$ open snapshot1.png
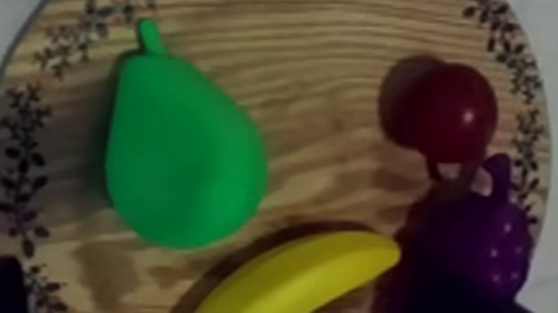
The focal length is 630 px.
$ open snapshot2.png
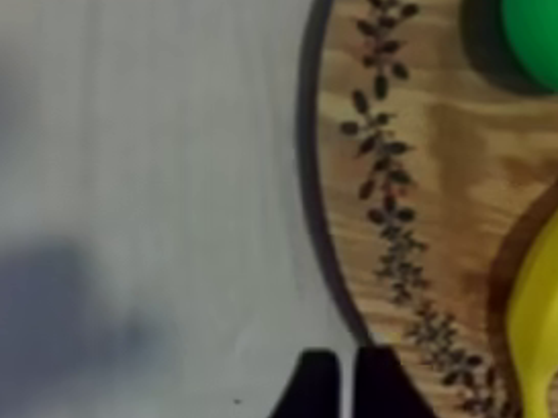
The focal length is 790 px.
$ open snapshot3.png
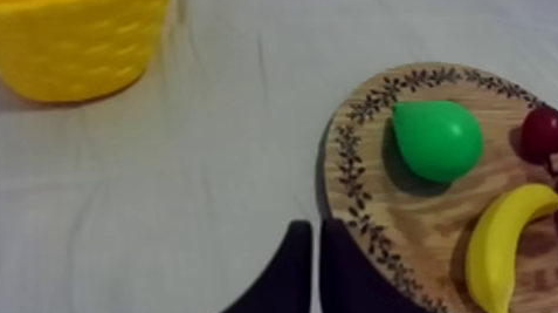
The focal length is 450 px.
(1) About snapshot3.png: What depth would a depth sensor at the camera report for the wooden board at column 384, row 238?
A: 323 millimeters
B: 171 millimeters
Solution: A
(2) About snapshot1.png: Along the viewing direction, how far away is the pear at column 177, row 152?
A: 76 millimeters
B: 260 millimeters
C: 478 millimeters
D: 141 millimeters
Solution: B
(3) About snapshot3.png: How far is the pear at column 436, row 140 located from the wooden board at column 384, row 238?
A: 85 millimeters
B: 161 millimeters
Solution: A
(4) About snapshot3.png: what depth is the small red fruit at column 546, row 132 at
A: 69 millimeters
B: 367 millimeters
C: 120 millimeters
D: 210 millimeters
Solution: B
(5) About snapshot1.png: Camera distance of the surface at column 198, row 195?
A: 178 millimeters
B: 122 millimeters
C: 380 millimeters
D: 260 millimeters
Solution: D
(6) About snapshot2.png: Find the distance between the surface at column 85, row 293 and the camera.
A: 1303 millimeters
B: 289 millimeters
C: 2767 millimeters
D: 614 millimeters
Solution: B
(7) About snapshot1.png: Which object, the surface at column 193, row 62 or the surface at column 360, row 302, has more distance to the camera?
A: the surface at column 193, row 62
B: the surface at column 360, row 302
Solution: B
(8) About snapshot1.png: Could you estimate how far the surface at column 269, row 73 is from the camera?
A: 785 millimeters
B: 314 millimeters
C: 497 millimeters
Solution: B
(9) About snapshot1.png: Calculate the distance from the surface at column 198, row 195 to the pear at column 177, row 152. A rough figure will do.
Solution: 20 millimeters
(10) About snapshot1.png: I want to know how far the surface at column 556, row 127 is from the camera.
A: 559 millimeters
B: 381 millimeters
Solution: B
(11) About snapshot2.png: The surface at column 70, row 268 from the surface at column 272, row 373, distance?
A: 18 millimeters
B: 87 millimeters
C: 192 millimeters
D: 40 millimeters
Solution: B
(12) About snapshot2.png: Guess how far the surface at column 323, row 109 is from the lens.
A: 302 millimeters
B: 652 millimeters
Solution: A
